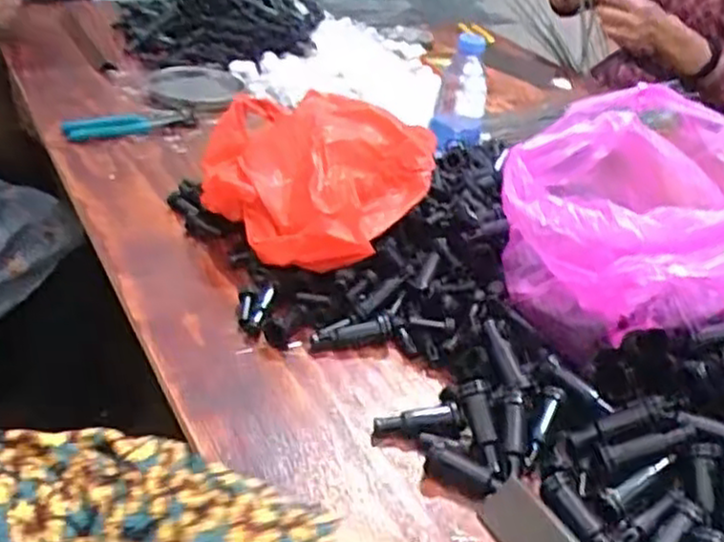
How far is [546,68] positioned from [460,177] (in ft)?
2.239

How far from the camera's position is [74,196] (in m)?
0.770

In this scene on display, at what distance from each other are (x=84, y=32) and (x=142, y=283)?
2.135 ft

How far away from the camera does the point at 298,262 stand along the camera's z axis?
66.0cm

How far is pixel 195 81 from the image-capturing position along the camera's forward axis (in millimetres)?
1076

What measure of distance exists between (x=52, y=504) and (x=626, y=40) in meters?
1.284

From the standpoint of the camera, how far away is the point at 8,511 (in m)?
0.235

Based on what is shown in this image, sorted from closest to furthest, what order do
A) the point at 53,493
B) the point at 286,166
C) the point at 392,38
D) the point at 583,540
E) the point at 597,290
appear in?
1. the point at 53,493
2. the point at 583,540
3. the point at 597,290
4. the point at 286,166
5. the point at 392,38

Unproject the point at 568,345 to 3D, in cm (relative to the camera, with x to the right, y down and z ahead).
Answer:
(16.1, 5.8, 58.5)

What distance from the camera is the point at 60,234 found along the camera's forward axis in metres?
1.108

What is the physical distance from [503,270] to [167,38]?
0.772m

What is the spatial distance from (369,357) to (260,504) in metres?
0.351

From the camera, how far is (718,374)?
0.547 m

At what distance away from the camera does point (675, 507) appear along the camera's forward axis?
496 mm

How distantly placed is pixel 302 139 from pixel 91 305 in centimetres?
61.7

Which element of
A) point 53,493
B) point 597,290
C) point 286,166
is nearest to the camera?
point 53,493

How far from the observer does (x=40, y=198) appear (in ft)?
3.704

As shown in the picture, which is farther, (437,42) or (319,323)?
(437,42)

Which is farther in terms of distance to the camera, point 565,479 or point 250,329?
point 250,329

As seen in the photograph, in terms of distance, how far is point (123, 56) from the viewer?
1.110m

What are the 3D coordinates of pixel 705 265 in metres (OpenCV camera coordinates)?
(0.243, -0.004, 0.532)

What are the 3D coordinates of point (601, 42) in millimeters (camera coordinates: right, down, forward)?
(548, -524, 1721)

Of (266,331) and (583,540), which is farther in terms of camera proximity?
(266,331)
